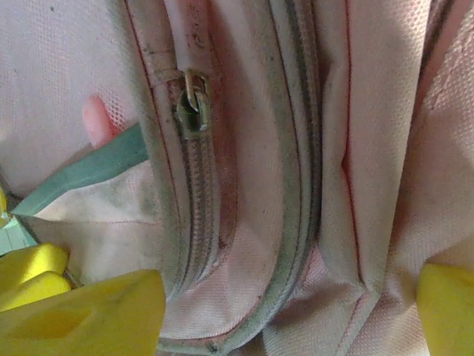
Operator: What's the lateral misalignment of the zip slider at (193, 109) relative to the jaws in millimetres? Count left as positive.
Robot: +27
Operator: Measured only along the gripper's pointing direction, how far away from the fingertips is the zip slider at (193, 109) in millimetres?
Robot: 27
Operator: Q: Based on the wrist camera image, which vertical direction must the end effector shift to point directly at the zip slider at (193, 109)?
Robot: up
